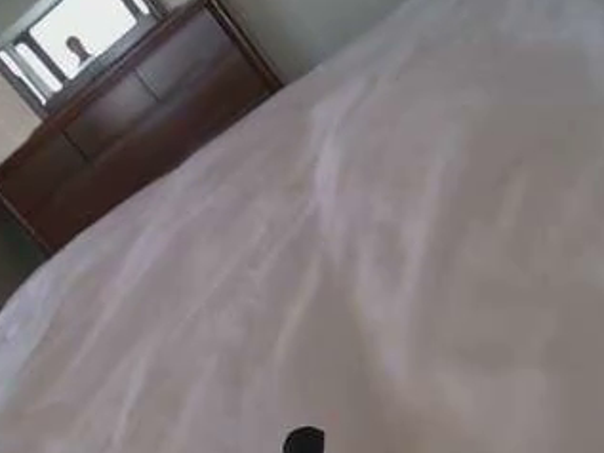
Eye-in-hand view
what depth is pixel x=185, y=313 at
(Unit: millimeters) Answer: ~594 mm
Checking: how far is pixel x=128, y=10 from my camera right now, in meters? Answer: ~3.158 m
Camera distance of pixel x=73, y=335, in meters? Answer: ~0.775 m
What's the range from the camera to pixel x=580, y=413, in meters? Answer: ~0.249 m
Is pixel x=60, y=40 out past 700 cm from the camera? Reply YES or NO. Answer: NO
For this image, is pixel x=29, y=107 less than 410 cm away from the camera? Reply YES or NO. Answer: YES
